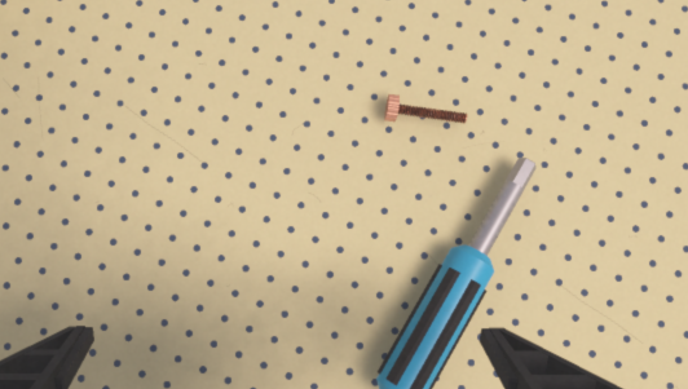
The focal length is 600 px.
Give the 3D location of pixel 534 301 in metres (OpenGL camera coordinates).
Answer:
(0.067, -0.038, -0.218)

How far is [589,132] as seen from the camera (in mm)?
228

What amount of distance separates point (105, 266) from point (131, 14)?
0.310 feet

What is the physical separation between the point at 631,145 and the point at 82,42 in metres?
0.21

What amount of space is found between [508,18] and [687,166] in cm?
8.4

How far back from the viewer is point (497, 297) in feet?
0.71

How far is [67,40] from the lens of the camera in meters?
0.22

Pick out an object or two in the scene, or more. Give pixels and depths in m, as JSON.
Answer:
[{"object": "screwdriver", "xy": [448, 303], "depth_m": 0.199}, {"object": "bolt", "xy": [419, 111], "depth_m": 0.218}]

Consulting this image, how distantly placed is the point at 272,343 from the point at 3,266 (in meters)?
0.10

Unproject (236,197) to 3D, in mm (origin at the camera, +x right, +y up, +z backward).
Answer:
(-39, -1, -216)

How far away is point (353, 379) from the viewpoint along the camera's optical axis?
210 millimetres

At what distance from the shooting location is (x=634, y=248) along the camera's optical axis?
22.3cm

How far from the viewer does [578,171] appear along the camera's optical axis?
8.89 inches

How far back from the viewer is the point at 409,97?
0.23 m

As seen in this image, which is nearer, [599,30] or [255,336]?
[255,336]

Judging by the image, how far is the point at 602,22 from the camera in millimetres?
235
